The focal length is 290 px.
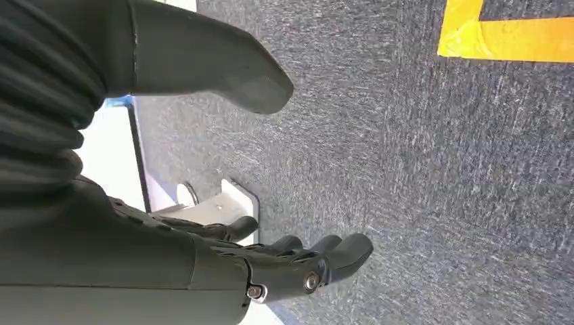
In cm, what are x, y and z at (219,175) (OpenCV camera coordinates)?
(-34.2, 5.3, 147.8)

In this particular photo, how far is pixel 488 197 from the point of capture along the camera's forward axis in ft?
1.810

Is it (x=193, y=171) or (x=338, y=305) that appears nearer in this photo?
(x=338, y=305)

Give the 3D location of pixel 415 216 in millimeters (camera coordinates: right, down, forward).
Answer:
(297, 120, 675)

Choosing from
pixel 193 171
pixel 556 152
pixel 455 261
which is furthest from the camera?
pixel 193 171

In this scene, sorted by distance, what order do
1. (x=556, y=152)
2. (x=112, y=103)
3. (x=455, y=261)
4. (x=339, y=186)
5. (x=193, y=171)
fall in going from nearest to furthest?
(x=556, y=152) → (x=455, y=261) → (x=339, y=186) → (x=193, y=171) → (x=112, y=103)

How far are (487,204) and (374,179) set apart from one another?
250 mm

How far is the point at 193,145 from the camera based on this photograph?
166.4cm

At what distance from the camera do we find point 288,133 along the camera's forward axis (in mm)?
971

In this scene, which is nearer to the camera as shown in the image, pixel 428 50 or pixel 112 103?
pixel 428 50

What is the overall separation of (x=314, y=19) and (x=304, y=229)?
2.147 ft

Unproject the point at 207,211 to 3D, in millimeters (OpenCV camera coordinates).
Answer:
(-346, 204, 1267)

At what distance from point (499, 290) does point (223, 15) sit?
3.900 feet

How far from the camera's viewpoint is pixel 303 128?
91.1cm

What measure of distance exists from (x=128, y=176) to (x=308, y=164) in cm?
244.4

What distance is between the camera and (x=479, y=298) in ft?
1.973

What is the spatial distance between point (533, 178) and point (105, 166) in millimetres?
2992

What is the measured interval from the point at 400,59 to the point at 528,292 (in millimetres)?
511

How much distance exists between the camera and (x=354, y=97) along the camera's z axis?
2.427 ft

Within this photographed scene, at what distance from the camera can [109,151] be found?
8.723ft

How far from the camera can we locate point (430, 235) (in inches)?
25.88

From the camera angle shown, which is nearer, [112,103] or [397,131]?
[397,131]

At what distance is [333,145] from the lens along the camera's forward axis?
0.828 metres
